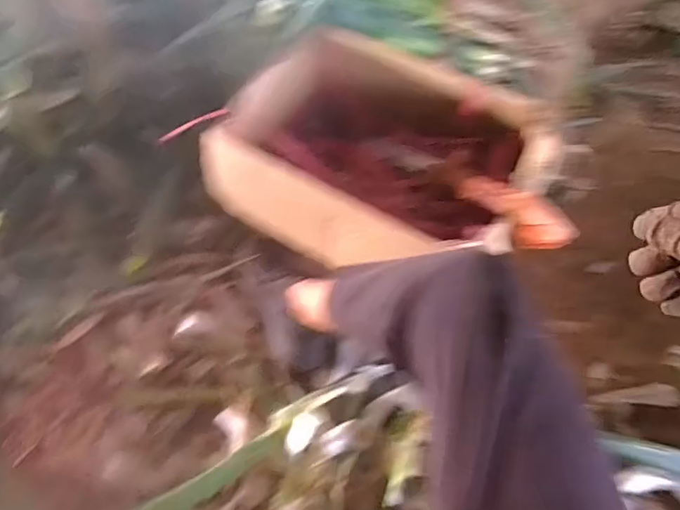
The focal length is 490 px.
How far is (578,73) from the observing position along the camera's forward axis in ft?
3.29

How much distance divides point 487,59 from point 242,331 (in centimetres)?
70.7

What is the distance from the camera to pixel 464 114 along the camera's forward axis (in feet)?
2.44

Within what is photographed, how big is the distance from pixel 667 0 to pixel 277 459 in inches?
59.94

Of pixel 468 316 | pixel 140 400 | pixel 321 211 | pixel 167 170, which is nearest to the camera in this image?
pixel 468 316

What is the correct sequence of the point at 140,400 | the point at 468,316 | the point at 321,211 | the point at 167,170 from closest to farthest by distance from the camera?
the point at 468,316, the point at 321,211, the point at 140,400, the point at 167,170

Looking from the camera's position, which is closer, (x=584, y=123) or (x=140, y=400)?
(x=140, y=400)

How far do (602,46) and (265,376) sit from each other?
1.15 meters

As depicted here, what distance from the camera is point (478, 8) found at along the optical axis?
3.162 ft

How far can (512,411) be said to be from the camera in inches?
14.47

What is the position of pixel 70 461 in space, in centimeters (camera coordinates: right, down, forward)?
(-39.3, 30.2, 72.0)

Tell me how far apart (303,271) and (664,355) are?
22.30 inches

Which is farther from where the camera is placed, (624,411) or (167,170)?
(167,170)

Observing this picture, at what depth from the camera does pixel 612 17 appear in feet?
3.97

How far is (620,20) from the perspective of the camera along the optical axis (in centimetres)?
121.8

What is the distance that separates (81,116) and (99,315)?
0.43m

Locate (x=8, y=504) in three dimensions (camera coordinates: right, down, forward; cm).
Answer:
(-46.4, 34.9, 69.0)

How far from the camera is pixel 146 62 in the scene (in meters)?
0.99

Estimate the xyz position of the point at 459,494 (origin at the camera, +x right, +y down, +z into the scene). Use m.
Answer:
(0.091, 0.183, 0.376)

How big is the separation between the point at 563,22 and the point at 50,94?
103.3 cm

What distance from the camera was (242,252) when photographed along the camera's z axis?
0.85 metres

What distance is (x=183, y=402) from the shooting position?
2.506 feet

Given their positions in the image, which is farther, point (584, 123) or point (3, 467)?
point (584, 123)
